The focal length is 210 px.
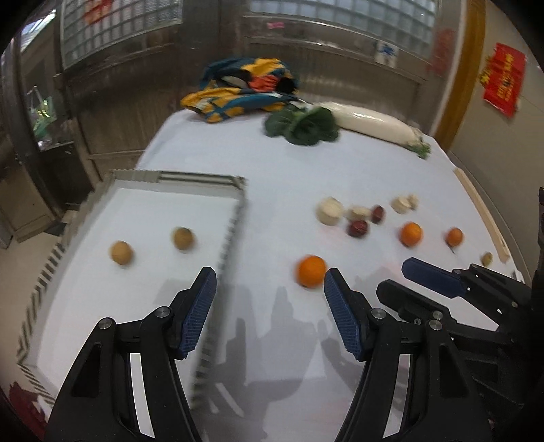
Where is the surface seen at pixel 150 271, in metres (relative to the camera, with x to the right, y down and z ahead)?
(-0.128, 0.053, 0.196)

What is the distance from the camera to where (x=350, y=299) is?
0.085 meters

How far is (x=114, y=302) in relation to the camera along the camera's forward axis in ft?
0.539

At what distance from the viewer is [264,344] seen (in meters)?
0.162

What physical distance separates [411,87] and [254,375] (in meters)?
0.874

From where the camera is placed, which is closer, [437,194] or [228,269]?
[228,269]

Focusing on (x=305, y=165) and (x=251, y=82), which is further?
(x=251, y=82)

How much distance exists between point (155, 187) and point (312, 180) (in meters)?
0.240

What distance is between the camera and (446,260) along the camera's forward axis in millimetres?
229

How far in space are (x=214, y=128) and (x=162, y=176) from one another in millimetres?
225

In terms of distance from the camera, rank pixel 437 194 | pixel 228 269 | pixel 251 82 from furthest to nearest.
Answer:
pixel 251 82 → pixel 437 194 → pixel 228 269

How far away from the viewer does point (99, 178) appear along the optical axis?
2.831ft

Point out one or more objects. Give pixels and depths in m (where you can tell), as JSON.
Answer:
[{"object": "small brown fruit", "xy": [486, 259]}, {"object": "white radish", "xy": [370, 120], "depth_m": 0.429}, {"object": "colourful bag", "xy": [245, 89]}, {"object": "leafy green vegetable", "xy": [305, 125], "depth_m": 0.403}]

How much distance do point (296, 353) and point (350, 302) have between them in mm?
110

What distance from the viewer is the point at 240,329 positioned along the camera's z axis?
0.557ft

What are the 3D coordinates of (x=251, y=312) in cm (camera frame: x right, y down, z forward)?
(-1.6, 8.4, 18.2)

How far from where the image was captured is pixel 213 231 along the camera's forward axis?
0.782 feet

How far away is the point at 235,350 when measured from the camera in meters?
0.157
